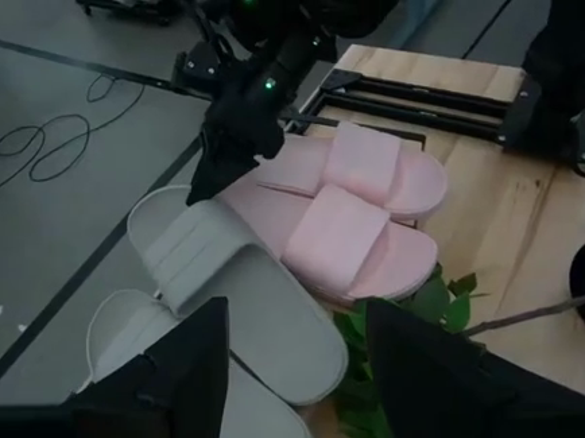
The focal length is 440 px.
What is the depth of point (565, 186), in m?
0.616
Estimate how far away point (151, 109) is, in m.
2.454
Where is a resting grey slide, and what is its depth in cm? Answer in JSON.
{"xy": [206, 259], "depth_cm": 40.3}
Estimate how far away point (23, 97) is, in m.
2.822
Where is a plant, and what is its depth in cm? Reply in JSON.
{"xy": [440, 302], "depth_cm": 38.1}
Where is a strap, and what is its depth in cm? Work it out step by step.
Location: (344, 223)
Endpoints: (302, 220), (365, 256)
Size in the image = √((365 - 302)² + (256 - 220)²) = 73 px
True size ≈ 6.9 cm
Depth = focal length × true size / size in the image = 440 × 6.9 / 73 = 41.6 cm
